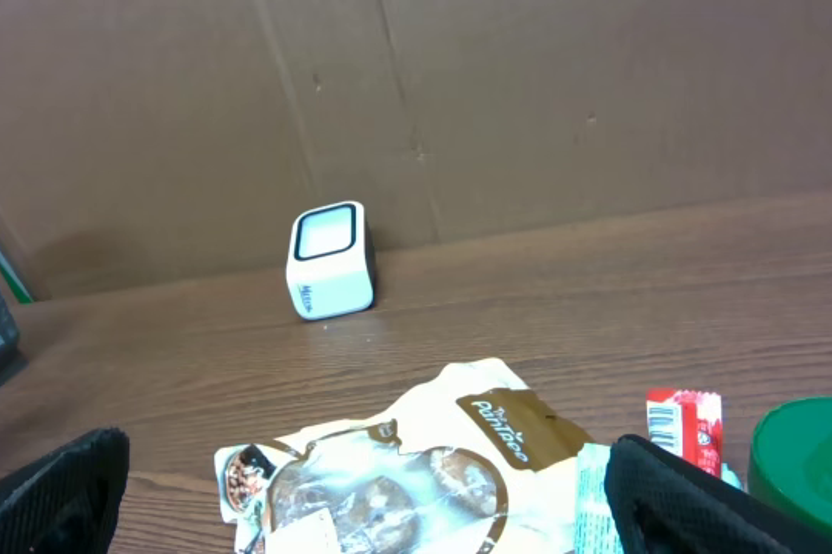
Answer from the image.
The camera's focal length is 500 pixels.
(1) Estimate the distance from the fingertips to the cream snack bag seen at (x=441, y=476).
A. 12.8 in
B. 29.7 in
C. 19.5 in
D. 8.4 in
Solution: D. 8.4 in
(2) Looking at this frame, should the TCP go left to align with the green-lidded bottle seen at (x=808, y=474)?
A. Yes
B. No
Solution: B. No
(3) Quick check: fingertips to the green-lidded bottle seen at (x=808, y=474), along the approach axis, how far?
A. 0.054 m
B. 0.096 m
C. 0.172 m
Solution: A. 0.054 m
